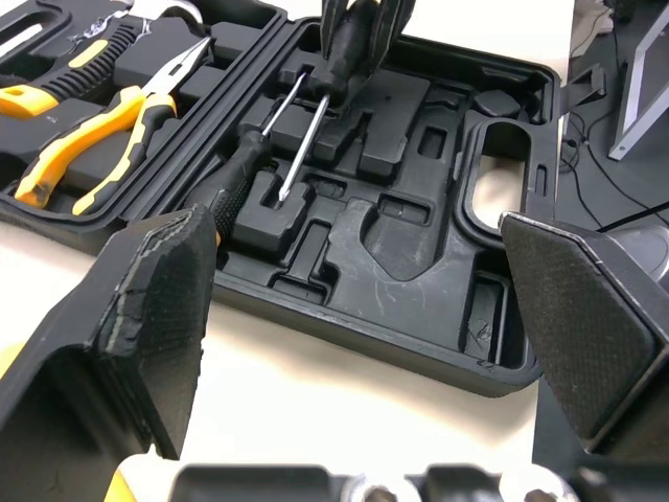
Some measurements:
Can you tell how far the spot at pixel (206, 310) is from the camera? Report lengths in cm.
Approximately 8.9 centimeters.
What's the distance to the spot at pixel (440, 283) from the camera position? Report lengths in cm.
Approximately 18.6 centimeters.
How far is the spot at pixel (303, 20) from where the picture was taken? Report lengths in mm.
Approximately 297 millimeters.
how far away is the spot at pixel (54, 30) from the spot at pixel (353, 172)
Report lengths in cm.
Approximately 22.3 centimeters.
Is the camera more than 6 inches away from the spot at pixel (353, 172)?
Yep.
